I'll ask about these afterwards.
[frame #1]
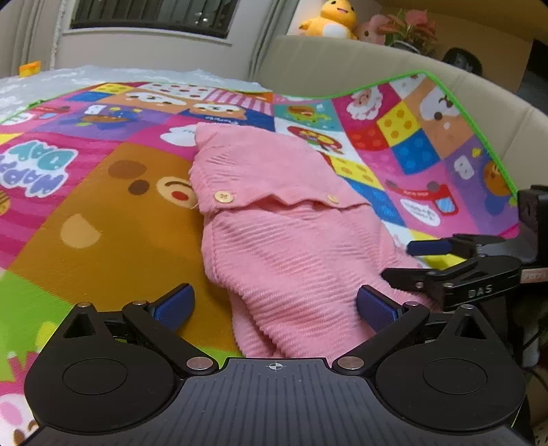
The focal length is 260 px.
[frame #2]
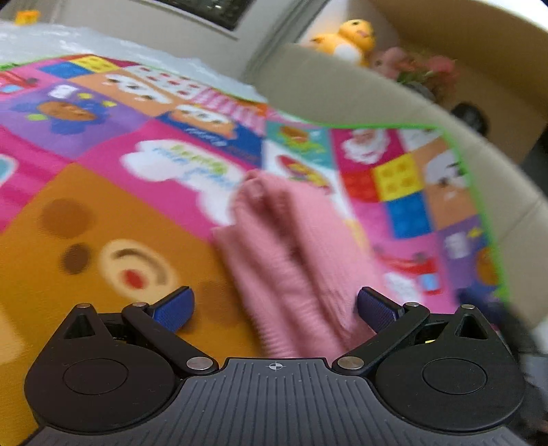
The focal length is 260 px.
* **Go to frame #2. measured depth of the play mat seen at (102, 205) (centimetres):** 16.0
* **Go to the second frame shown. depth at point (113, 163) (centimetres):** 19.6
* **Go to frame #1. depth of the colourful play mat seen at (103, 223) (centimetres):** 15.4
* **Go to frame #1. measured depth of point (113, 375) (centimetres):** 4.7
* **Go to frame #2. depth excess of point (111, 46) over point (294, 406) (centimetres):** 37.5
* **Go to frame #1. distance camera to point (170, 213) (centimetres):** 18.6
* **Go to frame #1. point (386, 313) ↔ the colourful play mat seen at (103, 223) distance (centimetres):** 18.6
